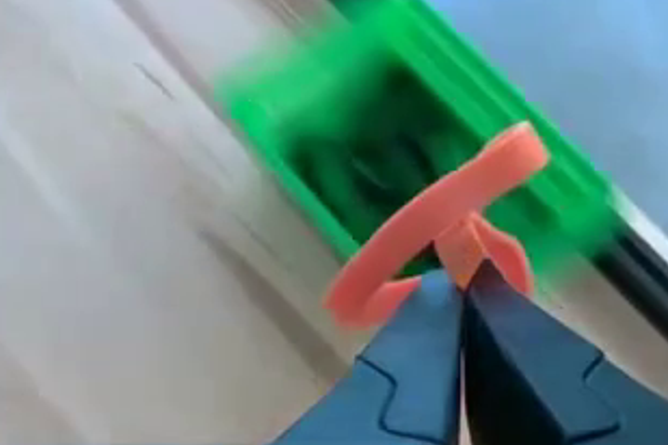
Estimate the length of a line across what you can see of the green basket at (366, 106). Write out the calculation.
Actual span ≈ 11.1 cm
Edge pixels: (332, 246), (501, 78)
Span in the image = √((501 - 332)² + (246 - 78)²) = 238 px
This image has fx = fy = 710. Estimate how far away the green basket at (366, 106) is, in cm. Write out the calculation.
Distance from the camera = focal length · actual span / span in the image = 710 · 11.1 / 238 = 33.1 cm
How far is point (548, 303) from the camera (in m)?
0.344
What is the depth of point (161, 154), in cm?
34.4
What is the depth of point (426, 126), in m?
0.348
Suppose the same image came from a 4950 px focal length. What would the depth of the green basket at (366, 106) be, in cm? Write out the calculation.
Distance from the camera = focal length · actual span / span in the image = 4950 · 11.1 / 238 = 230.9 cm
